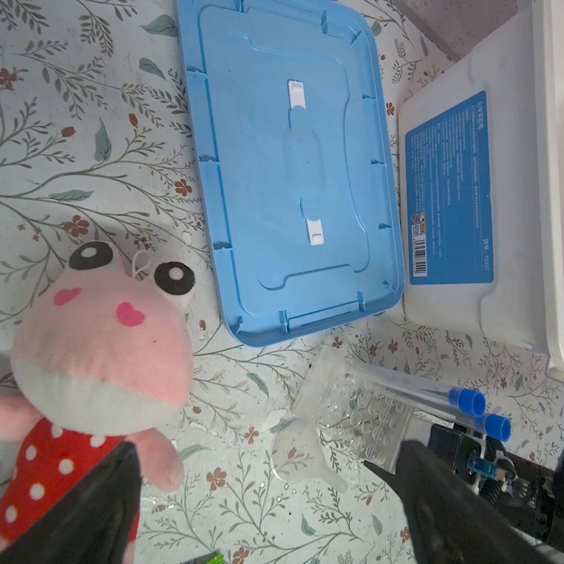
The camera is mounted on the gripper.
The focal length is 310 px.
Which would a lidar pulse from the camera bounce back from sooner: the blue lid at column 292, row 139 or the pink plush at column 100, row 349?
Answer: the pink plush
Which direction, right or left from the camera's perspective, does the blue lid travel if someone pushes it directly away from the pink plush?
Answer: right
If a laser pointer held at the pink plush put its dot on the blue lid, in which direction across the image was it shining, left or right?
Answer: right
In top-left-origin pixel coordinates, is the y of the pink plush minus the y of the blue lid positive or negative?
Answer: positive
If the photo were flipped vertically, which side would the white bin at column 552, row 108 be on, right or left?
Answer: right
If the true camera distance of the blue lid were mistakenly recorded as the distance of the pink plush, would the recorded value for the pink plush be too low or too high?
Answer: too high
